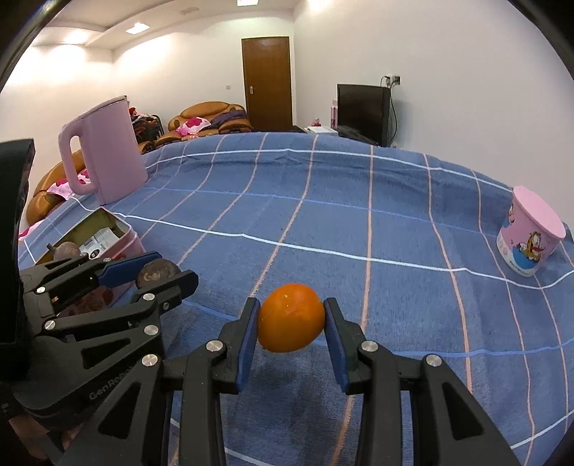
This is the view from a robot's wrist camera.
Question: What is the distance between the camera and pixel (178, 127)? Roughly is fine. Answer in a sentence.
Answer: The camera sees pixel (178, 127) at a depth of 109 in.

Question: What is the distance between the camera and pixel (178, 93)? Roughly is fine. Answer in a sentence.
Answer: The camera sees pixel (178, 93) at a depth of 114 in.

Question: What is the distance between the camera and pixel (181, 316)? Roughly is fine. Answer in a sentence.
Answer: The camera sees pixel (181, 316) at a depth of 6 in.

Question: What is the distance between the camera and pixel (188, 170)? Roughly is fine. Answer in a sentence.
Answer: The camera sees pixel (188, 170) at a depth of 15 in.

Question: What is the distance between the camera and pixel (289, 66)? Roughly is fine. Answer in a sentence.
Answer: The camera sees pixel (289, 66) at a depth of 122 in.

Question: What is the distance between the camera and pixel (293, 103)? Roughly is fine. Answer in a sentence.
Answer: The camera sees pixel (293, 103) at a depth of 142 in.

